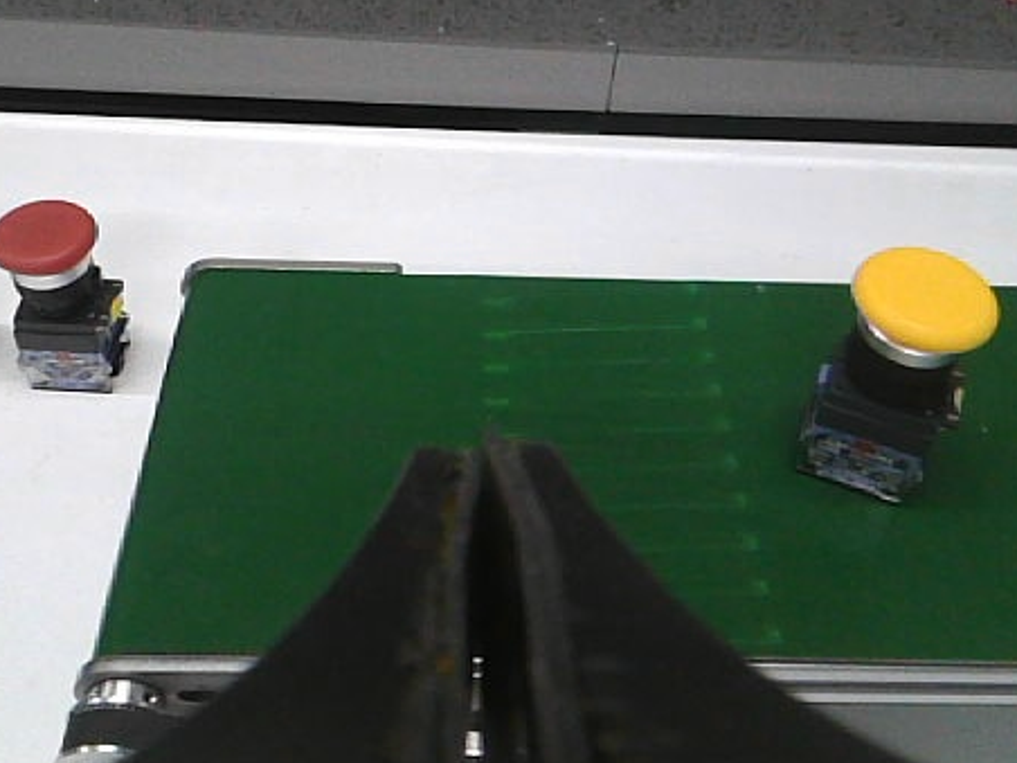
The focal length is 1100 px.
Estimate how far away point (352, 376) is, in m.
0.372
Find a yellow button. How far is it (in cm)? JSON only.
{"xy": [919, 293], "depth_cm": 31.6}
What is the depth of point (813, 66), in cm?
56.5
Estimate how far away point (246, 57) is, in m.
0.562
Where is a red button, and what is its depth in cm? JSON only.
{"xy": [46, 237], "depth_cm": 40.7}
